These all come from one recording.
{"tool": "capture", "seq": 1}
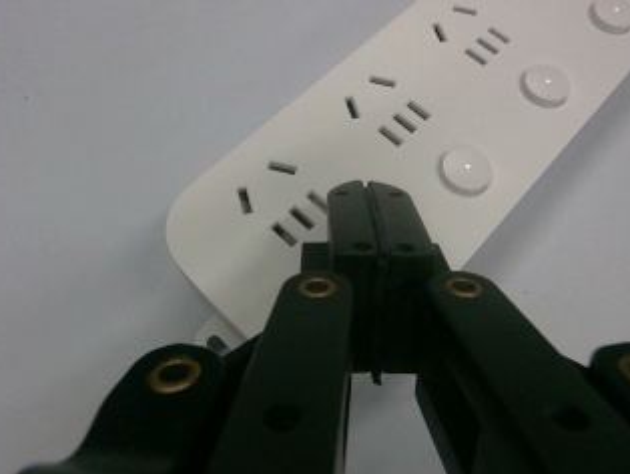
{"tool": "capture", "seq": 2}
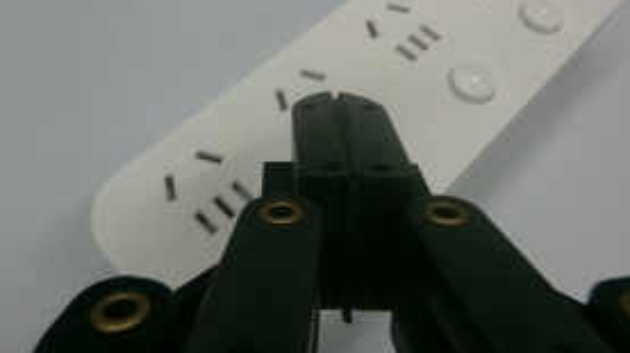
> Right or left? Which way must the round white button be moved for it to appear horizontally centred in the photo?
Left.
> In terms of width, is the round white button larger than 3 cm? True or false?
False.
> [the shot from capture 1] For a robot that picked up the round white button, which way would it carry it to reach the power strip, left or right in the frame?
Left.
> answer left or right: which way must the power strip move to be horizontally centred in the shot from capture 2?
Left.
